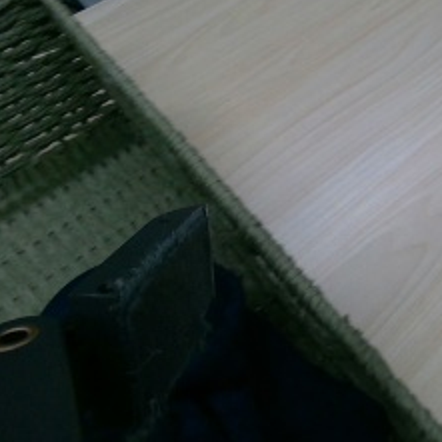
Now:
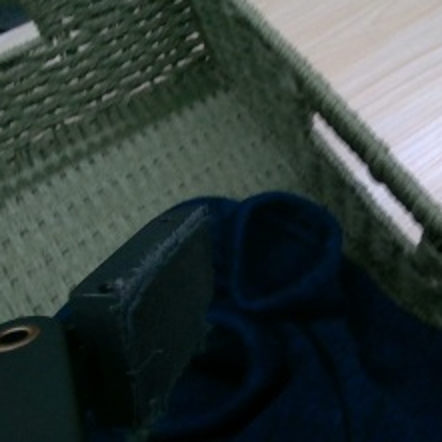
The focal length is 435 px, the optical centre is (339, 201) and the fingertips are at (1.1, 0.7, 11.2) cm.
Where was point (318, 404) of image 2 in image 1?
out of view
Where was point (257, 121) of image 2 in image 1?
[172, 174]
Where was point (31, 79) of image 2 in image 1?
out of view
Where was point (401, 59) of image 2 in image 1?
[319, 98]
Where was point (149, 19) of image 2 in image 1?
[46, 80]
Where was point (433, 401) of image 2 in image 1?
out of view
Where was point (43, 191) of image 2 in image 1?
out of view
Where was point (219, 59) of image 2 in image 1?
[127, 114]
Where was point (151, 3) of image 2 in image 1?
[45, 65]
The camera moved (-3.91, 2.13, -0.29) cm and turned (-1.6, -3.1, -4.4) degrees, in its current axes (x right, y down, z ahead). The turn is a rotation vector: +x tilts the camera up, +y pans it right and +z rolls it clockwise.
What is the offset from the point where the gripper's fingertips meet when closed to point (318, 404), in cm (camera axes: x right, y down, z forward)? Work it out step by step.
Match in image 1: out of view, so can't triangulate
Depth ≈ 19.4 cm
Right of the camera ≈ -0.9 cm
Down from the camera ≈ 9.2 cm
Offset = (right, down, depth) − fingertips = (-0.9, 9.2, 19.4) − (1.1, 0.7, 11.2) = (-2.0, 8.5, 8.2) cm
Would the fingertips close on that exact spot? no
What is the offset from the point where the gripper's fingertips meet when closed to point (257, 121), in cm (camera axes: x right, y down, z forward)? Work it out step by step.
Match in image 1: (172, 174)
Lens distortion: small
Without the rotation = (172, 174) rotated by (1.6, 3.1, 4.4) degrees = (201, 151)
Disparity in x = 201 − 257 = -56 px
Pixels from centre = 201 − 339 = -138 px
Depth = (focal length × move right − pixels from centre × move ahead) / disparity = (435 × (-3.91) − (-138) × (-0.29)) / (-56) = (-1700.85 − 40.02) / (-56) = -1740.87 / (-56) = 31.1 cm
Right of the camera ≈ -6.0 cm
Down from the camera ≈ -5.8 cm
Offset = (right, down, depth) − fingertips = (-6.0, -5.8, 31.1) − (1.1, 0.7, 11.2) = (-7.1, -6.5, 19.9) cm
Would the fingertips close on that exact spot? no
